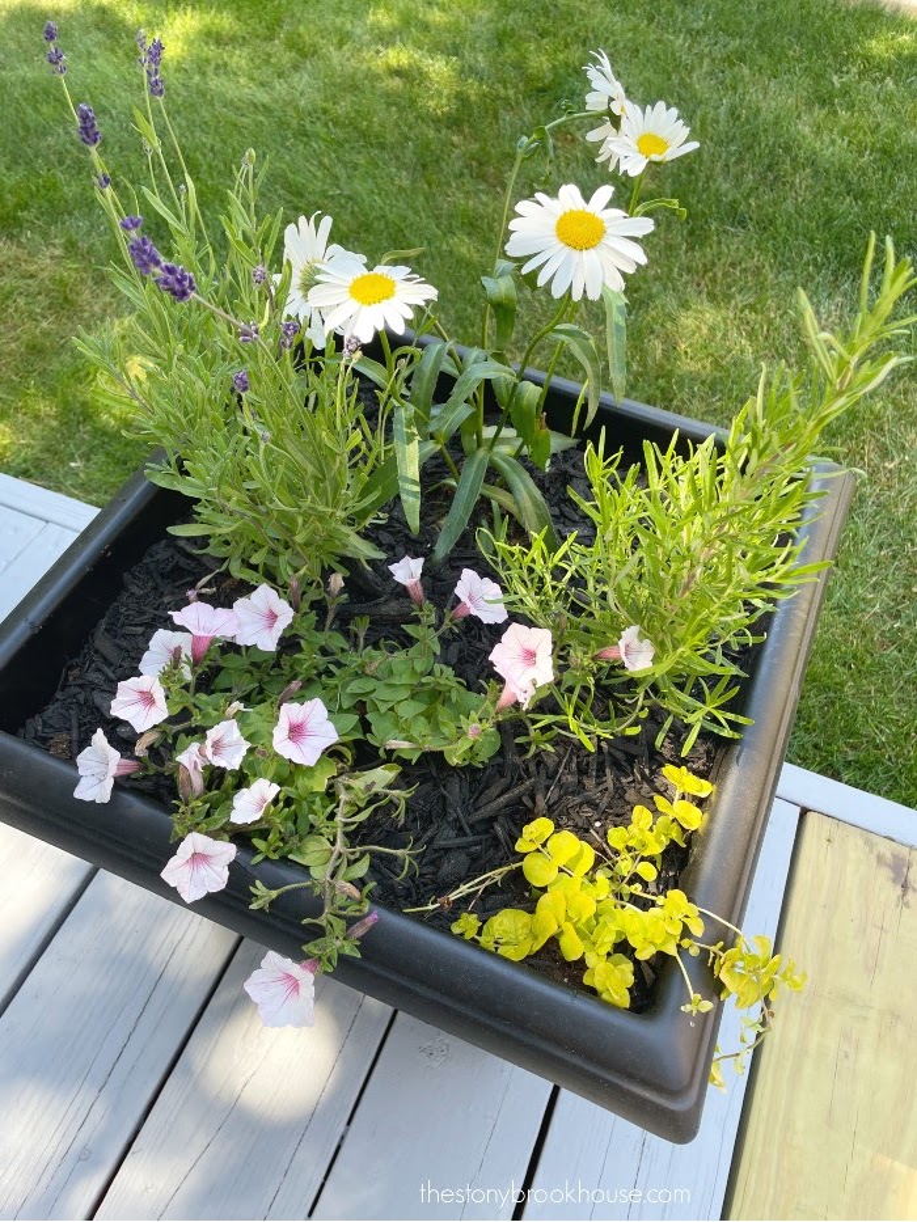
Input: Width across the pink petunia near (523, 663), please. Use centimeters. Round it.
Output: 4 centimeters
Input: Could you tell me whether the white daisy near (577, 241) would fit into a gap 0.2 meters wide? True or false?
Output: true
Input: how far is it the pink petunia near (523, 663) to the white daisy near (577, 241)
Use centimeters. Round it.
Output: 24 centimeters
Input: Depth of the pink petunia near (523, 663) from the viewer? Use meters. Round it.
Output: 0.81 meters
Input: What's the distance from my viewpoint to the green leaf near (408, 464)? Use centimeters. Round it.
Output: 83 centimeters
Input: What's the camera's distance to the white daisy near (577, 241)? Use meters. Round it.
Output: 0.78 meters
